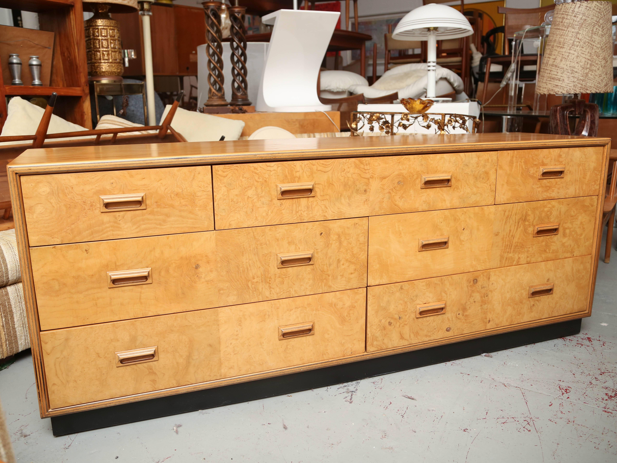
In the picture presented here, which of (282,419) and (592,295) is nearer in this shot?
(282,419)

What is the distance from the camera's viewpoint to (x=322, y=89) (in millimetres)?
4805

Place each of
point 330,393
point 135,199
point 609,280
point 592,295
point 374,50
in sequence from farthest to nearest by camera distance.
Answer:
point 374,50, point 609,280, point 592,295, point 330,393, point 135,199

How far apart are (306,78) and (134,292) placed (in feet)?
7.83

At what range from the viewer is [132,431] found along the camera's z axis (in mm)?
1394

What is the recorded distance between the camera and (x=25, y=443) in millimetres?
1325

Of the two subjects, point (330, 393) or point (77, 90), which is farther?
point (77, 90)

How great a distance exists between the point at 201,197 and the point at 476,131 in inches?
64.3

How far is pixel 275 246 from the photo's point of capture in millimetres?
1442

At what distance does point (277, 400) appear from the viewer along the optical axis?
1.55 m

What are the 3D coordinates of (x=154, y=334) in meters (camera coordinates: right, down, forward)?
(-0.42, 0.28, 1.37)

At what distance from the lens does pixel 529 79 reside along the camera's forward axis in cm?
537

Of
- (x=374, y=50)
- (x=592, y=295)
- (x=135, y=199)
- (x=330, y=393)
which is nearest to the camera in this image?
(x=135, y=199)

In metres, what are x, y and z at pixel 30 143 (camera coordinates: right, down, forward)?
(-1.18, -0.37, 2.12)

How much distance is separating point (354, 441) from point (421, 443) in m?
0.18

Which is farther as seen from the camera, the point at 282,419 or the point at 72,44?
the point at 72,44

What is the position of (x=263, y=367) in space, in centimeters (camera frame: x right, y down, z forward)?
(-13, 40, 150)

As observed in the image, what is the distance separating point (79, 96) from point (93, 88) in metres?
0.32

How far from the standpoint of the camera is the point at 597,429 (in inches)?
55.1

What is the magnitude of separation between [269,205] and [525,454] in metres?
0.93

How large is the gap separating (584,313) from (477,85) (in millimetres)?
4892

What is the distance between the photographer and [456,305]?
1.71 m

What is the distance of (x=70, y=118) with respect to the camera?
330cm
